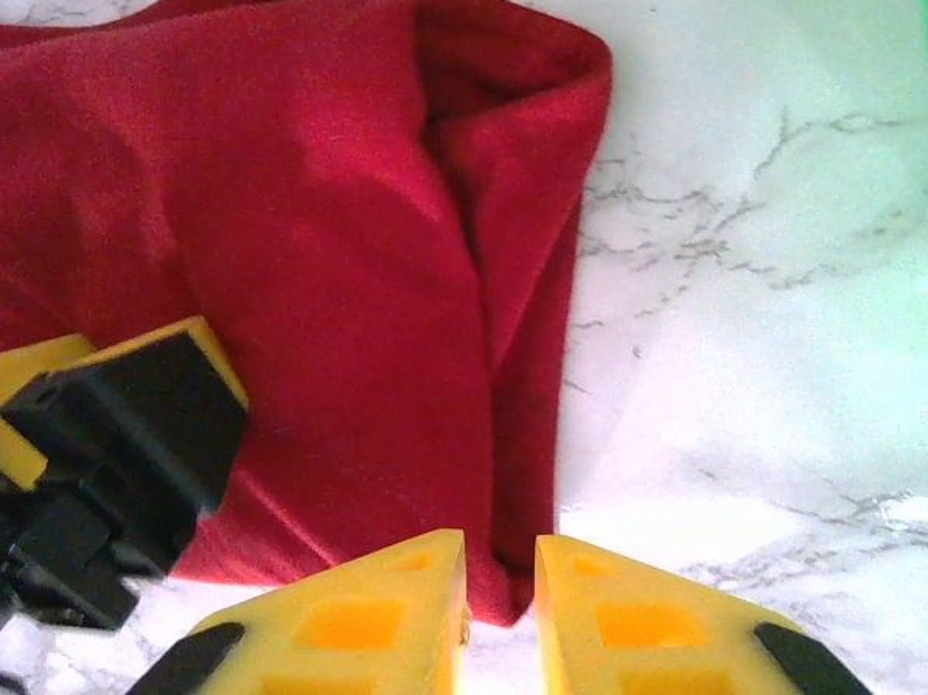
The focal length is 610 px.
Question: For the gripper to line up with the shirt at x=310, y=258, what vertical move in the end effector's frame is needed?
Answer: Up 1.1 centimetres

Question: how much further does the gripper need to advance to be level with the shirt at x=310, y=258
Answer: 11.3 centimetres

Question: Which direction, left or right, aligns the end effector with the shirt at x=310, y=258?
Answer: Left

